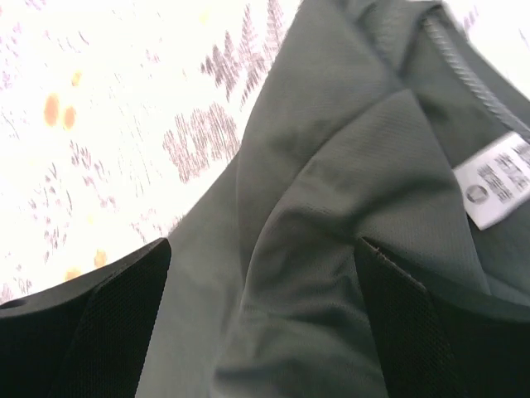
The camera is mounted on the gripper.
Suppose a camera move to centre the white neck label at pixel (493, 177) is too large. Which side of centre will the white neck label at pixel (493, 177) end up on, right or left?
=> Left.
Stitching this image onto the left end of a panorama, would the white neck label at pixel (493, 177) sit nearer the stitch line than the far edge?
=> Yes.
